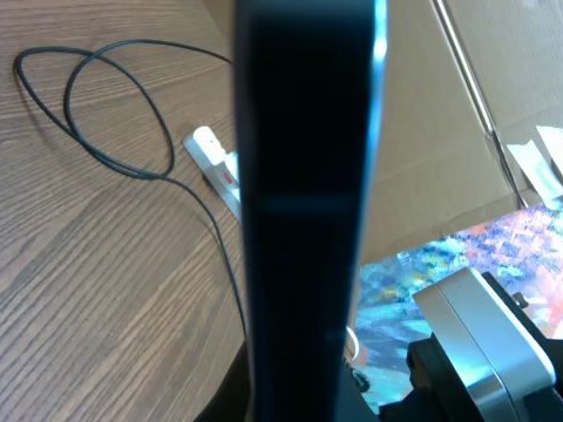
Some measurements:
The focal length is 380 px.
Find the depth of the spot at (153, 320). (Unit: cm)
40.9
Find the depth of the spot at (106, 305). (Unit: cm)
37.0
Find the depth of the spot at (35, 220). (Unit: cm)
34.6
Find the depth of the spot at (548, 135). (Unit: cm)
84.2
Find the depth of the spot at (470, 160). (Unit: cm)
90.3
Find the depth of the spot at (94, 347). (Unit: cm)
34.4
